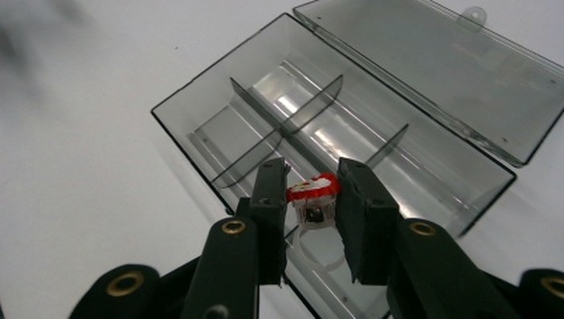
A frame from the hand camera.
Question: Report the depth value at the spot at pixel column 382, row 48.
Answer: 9.3 inches

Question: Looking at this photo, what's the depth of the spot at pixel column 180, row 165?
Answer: 8.8 inches

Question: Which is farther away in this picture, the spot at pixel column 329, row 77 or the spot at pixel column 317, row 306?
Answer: the spot at pixel column 329, row 77

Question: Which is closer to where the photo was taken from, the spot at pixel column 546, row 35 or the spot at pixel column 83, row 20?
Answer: the spot at pixel column 546, row 35

